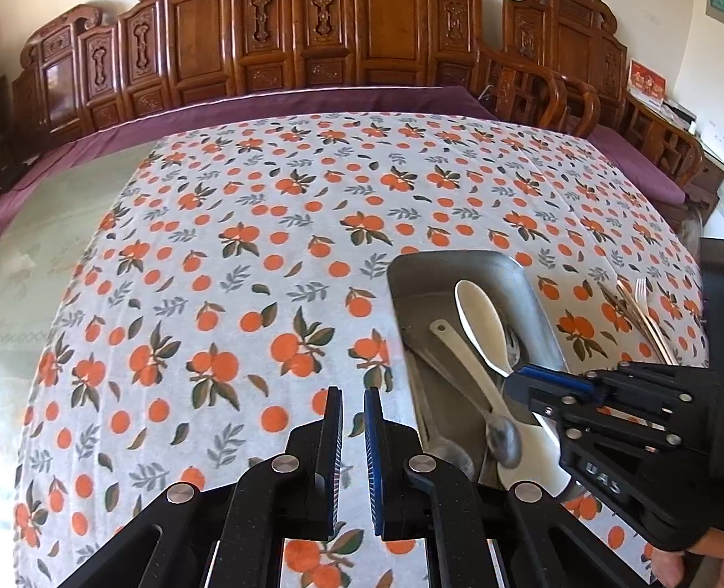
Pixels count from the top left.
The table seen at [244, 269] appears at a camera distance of 32.9 cm.
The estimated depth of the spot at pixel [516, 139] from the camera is 58.3 cm.
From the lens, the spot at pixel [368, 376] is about 26.0 cm away.
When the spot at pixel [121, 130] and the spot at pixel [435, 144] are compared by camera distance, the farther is the spot at pixel [121, 130].
